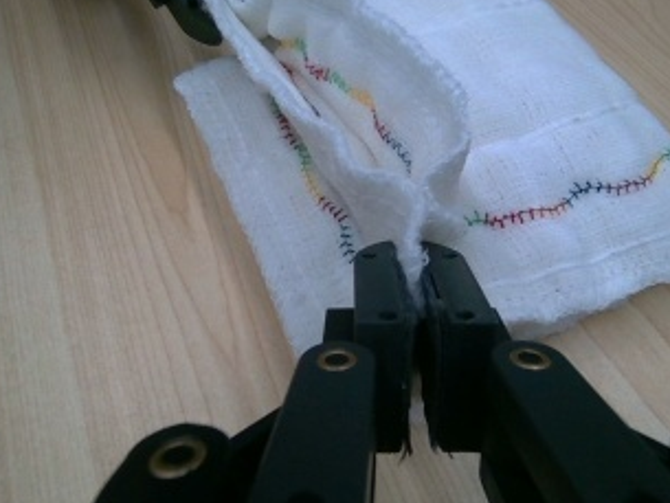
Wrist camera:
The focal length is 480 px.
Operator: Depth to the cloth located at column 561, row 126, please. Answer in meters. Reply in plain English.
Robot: Relative to the camera, the cloth located at column 561, row 126 sits at a depth of 0.136 meters.
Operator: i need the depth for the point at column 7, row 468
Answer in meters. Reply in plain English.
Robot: The estimated depth of the point at column 7, row 468 from the camera is 0.118 meters.
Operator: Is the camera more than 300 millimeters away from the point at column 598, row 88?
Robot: No
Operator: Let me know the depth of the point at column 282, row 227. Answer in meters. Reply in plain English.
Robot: Relative to the camera, the point at column 282, row 227 sits at a depth of 0.128 meters.
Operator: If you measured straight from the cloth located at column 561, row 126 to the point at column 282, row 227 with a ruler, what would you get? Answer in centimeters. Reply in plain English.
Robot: The cloth located at column 561, row 126 and the point at column 282, row 227 are 8.6 centimeters apart.
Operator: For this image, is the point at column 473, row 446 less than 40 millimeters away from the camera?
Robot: No
